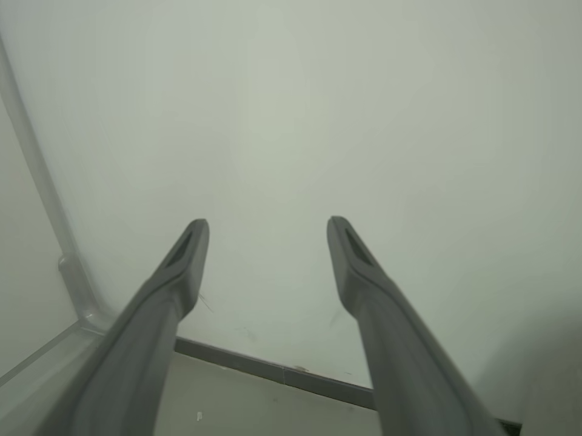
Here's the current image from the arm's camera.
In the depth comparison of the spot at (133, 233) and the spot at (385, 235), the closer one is the spot at (385, 235).
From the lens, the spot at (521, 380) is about 418 mm away.
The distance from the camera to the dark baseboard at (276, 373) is 571 mm.
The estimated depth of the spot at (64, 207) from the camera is 584 mm.
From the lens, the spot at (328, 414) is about 519 mm away.
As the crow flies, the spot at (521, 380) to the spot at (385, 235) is 266 mm.
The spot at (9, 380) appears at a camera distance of 509 mm.
